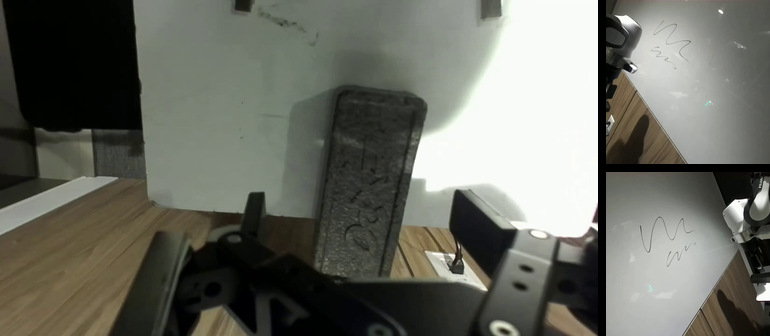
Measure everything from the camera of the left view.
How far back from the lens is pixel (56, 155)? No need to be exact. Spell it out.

Fifty-three inches.

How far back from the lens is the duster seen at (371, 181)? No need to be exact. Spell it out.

Nine inches.

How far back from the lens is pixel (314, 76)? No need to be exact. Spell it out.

Nine inches.

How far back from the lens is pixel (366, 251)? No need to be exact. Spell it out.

Nine inches.

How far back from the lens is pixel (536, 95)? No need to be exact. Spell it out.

Eight inches.

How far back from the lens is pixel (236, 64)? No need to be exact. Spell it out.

Nine inches.

